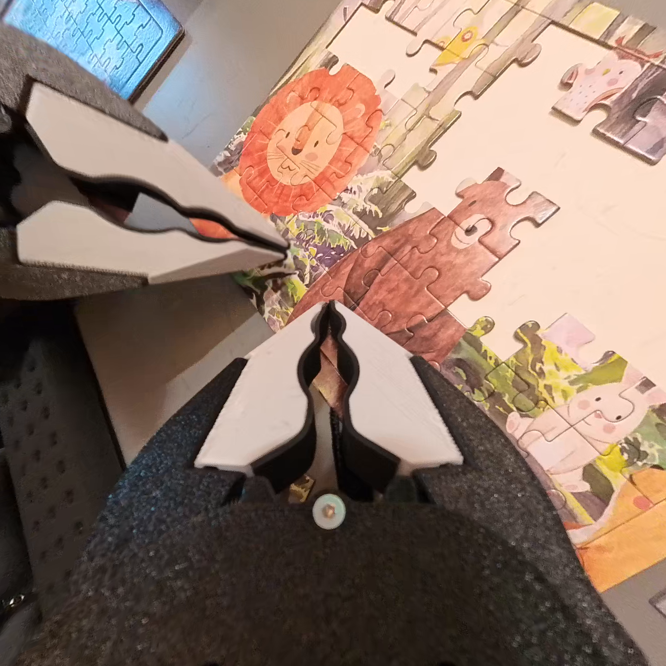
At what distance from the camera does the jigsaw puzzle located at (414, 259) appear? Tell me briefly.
About 143 mm from the camera.
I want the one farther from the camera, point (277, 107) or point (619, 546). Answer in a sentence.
Point (277, 107) is further away.
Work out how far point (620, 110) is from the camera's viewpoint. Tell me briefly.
Close to 118 mm.
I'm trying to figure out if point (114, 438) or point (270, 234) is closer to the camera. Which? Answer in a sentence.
Point (270, 234) is the nearer one.
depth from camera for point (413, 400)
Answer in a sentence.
That's 79 mm.
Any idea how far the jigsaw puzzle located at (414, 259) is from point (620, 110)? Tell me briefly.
Just about 101 mm.
